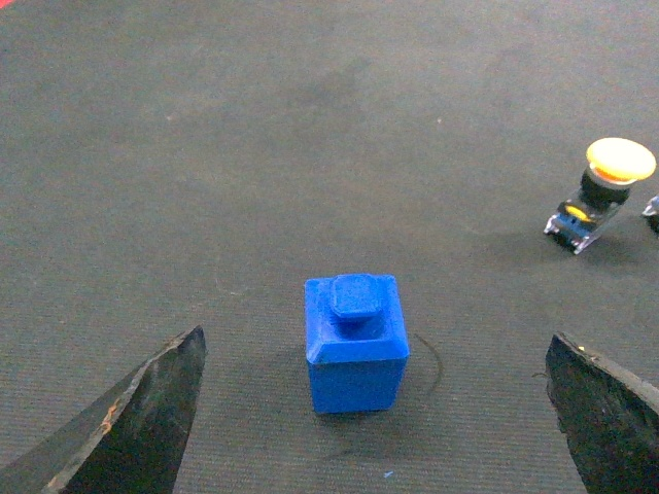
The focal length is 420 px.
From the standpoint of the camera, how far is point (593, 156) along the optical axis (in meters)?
0.267

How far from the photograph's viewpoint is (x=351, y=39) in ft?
1.901

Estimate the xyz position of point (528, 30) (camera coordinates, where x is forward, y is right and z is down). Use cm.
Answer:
(61.2, 27.9, -33.7)

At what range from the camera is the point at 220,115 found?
1.453 feet

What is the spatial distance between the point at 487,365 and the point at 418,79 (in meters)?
0.374

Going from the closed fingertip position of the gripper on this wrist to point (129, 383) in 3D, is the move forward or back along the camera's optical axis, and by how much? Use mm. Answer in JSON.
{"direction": "back", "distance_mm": 22}

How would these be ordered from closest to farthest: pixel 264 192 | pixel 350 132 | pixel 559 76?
pixel 264 192, pixel 350 132, pixel 559 76

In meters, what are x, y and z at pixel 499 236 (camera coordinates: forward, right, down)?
(0.324, 0.124, -0.017)

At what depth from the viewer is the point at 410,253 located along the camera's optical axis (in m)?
0.312

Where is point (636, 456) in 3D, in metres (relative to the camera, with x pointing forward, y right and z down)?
(0.075, 0.054, 0.036)

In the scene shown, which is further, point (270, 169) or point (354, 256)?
point (270, 169)

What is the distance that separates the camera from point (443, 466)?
0.711ft

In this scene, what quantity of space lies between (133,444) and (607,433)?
0.089m

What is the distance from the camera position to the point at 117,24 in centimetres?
61.0

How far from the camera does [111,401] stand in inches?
2.90

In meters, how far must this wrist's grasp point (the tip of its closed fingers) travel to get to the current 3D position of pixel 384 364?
0.090

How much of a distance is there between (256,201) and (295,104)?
0.164 meters

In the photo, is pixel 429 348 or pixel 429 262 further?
pixel 429 262

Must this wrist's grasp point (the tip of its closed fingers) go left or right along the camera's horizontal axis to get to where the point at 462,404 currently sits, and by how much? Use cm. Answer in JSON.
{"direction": "right", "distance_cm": 6.1}

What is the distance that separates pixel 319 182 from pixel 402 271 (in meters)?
0.119

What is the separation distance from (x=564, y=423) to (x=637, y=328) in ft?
0.744

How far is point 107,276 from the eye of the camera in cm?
29.7

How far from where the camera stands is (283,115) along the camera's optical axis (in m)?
0.442

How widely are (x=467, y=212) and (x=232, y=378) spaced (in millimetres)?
222

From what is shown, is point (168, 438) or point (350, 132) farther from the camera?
point (350, 132)

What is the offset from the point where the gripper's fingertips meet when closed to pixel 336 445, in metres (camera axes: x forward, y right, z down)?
(0.123, -0.011, 0.078)

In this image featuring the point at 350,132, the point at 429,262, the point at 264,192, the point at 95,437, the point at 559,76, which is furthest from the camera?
the point at 559,76
